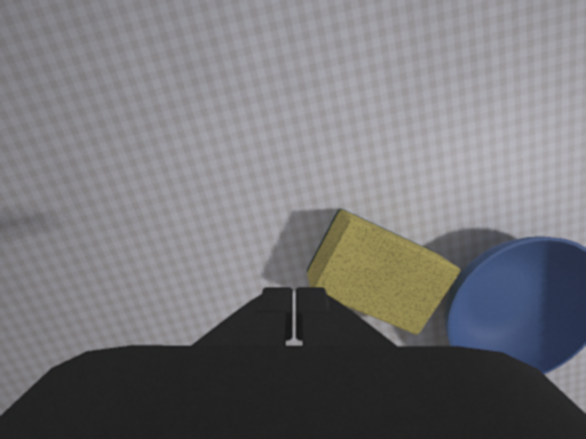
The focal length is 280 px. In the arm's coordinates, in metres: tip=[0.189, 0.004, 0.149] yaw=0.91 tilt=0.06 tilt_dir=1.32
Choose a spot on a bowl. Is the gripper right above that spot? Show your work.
Bowl: at (522, 302)
Going straight down, the gripper lands at: (285, 208)
Error right in the picture ≈ 0.244 m
Error up in the picture ≈ -0.100 m
Picture right, in the arm's axes = (cos(yaw), sin(yaw)) = (cos(0.91), sin(0.91)) = (0.614, 0.790)
Picture up, in the arm's axes = (-sin(yaw), cos(yaw)) = (-0.790, 0.614)
Move = error right × picture right + error up × picture up = 0.244 × (0.614, 0.790) + (-0.100) × (-0.790, 0.614) = (0.229, 0.131) m
Target = tip + move = (0.189, 0.004) + (0.229, 0.131) = (0.418, 0.135) m
Length of the move = √(0.229² + 0.131²) = 0.264 m
Lined up (within 0.02 m)? 0.264 ≥ 0.02, so no
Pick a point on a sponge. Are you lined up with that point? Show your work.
Sponge: at (380, 272)
Going straight down, the gripper lands at: (285, 208)
Error right in the picture ≈ 0.078 m
Error up in the picture ≈ -0.046 m
Picture right, in the arm's axes = (cos(yaw), sin(yaw)) = (cos(0.91), sin(0.91)) = (0.614, 0.790)
Picture up, in the arm's axes = (-sin(yaw), cos(yaw)) = (-0.790, 0.614)
Move = error right × picture right + error up × picture up = 0.078 × (0.614, 0.790) + (-0.046) × (-0.790, 0.614) = (0.084, 0.033) m
Target = tip + move = (0.189, 0.004) + (0.084, 0.033) = (0.273, 0.037) m
Length of the move = √(0.084² + 0.033²) = 0.090 m
Lined up (within 0.02 m)? 0.090 ≥ 0.02, so no
